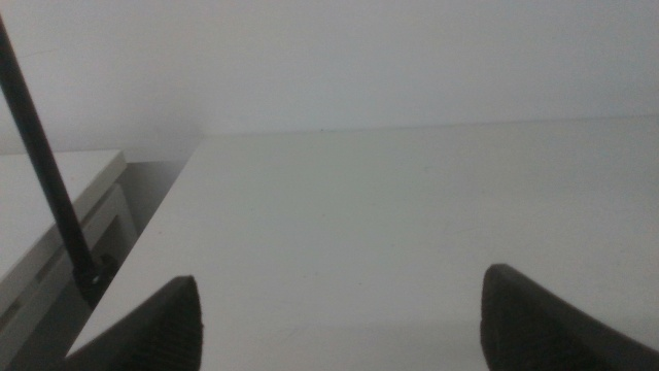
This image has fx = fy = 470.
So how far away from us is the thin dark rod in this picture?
About 431 millimetres.
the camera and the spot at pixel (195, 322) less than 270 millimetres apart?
Yes.
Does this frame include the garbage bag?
No.
